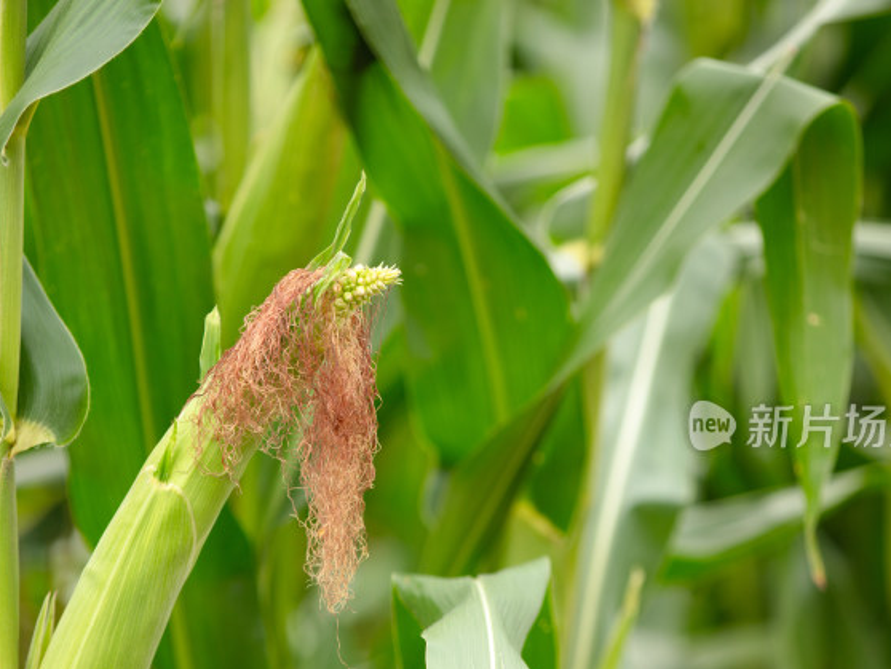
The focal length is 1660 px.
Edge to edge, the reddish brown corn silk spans 2.7 inches.
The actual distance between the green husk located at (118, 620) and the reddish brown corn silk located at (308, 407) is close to 4.3 inches.
